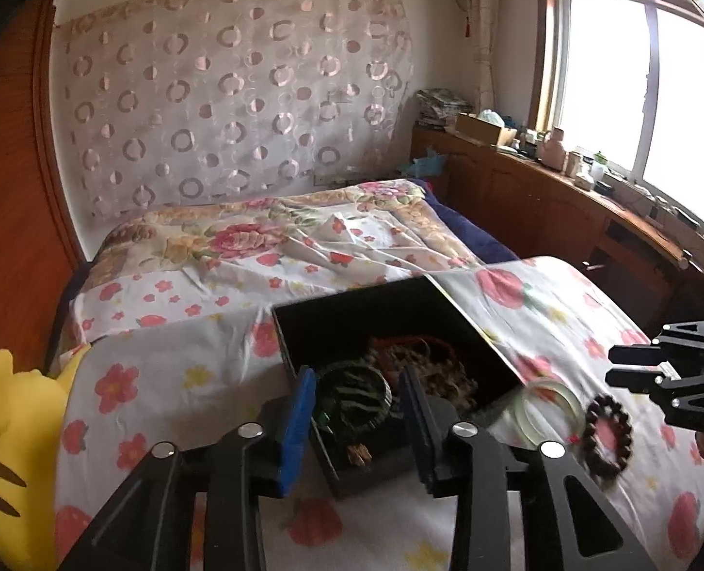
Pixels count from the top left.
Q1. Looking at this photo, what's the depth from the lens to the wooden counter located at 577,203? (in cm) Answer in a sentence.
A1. The camera is separated from the wooden counter located at 577,203 by 103 centimeters.

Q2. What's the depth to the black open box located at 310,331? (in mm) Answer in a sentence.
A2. From where the picture was taken, the black open box located at 310,331 is about 221 millimeters away.

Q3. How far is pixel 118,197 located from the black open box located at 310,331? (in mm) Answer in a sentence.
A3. A straight line from pixel 118,197 to the black open box located at 310,331 would be 1987 millimeters long.

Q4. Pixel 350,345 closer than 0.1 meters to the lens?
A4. no

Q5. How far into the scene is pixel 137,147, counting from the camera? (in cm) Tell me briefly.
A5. Measured from the camera, pixel 137,147 is 132 centimeters away.

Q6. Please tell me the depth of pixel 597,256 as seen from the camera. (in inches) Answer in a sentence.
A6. In this image, the depth of pixel 597,256 is roughly 39 inches.

